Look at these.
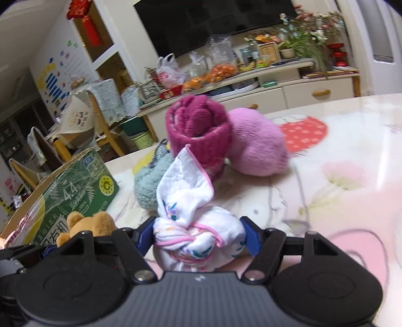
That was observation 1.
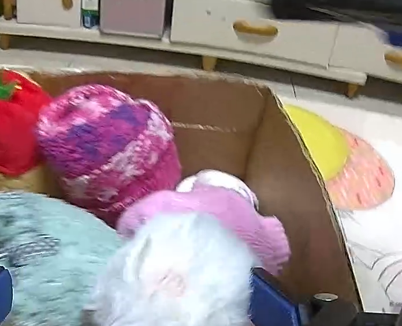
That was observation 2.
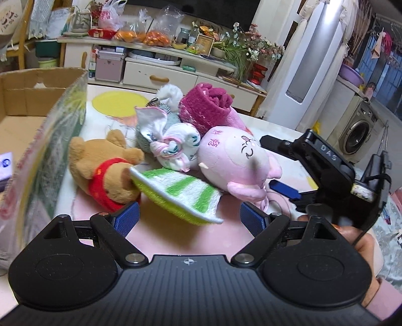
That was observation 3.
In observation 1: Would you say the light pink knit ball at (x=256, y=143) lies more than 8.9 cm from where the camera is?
Yes

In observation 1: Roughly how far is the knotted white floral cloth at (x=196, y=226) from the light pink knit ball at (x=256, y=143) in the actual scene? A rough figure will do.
11 cm

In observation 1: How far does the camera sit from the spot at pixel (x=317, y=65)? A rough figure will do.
84 cm

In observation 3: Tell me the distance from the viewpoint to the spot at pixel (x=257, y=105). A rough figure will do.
138 cm

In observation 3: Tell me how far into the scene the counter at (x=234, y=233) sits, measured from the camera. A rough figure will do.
23 cm

